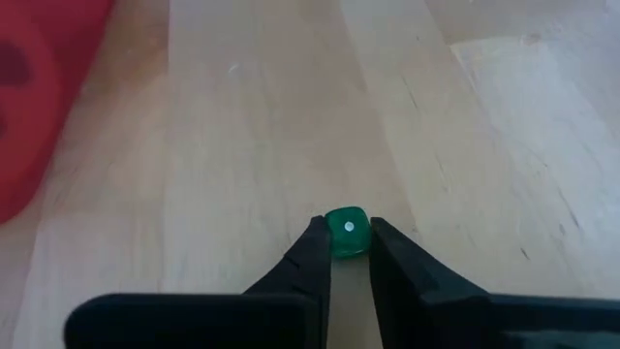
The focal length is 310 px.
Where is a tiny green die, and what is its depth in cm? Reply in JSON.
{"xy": [346, 233], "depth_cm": 10.7}
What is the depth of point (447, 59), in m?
0.159
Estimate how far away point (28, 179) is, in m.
0.118
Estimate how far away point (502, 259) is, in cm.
11.3
